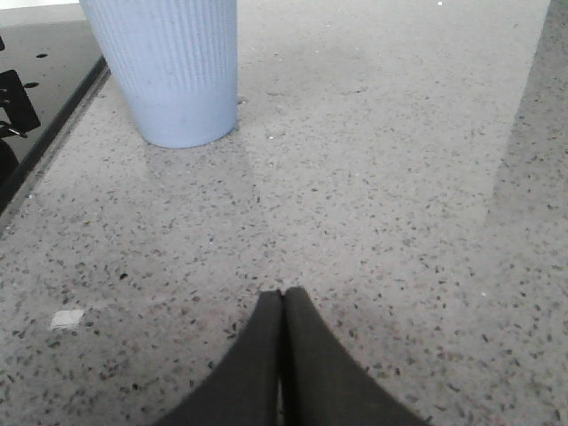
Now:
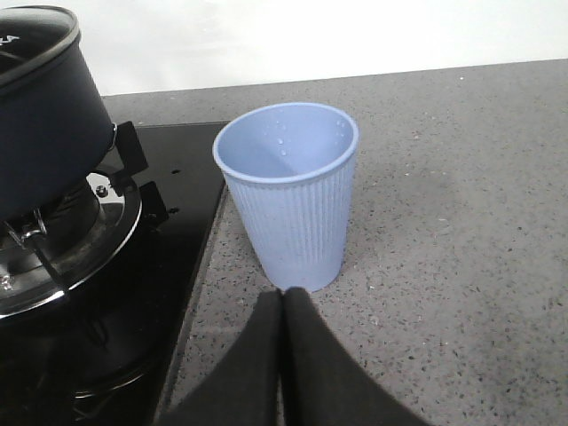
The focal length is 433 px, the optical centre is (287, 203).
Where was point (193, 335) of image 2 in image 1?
[34, 194]
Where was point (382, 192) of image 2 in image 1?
[289, 65]
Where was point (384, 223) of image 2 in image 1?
[290, 87]
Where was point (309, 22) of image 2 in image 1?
out of view
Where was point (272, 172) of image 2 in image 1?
out of view
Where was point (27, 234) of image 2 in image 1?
out of view
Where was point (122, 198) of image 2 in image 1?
out of view
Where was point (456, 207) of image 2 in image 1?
[369, 71]
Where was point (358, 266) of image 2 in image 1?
[257, 122]
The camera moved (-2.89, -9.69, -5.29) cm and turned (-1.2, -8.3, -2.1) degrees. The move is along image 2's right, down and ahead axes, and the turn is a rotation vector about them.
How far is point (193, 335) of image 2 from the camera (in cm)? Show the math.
Match in image 1: (34, 194)
Lens distortion: small
Corrected for the turn = (34, 194) rotated by (1.2, 8.3, 2.1) degrees = (113, 178)
Disparity in y = 178 - 335 = -157 px
Pixels from centre = 178 - 203 = -25 px
Depth = (focal length × move down - pixels from centre × move ahead) / disparity = (433 × (-9.69) - (-25) × (-5.29)) / (-157) = (-4195.77 - 132.25) / (-157) = -4328.02 / (-157) = 27.6 cm
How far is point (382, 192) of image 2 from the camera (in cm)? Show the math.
Match in image 1: (289, 65)
Lens distortion: small
Corrected for the turn = (289, 65) rotated by (1.2, 8.3, 2.1) degrees = (358, 55)
Disparity in y = 55 - 192 = -137 px
Pixels from centre = 55 - 203 = -148 px
Depth = (focal length × move down - pixels from centre × move ahead) / disparity = (433 × (-9.69) - (-148) × (-5.29)) / (-137) = (-4195.77 - 782.92) / (-137) = -4978.69 / (-137) = 36.3 cm
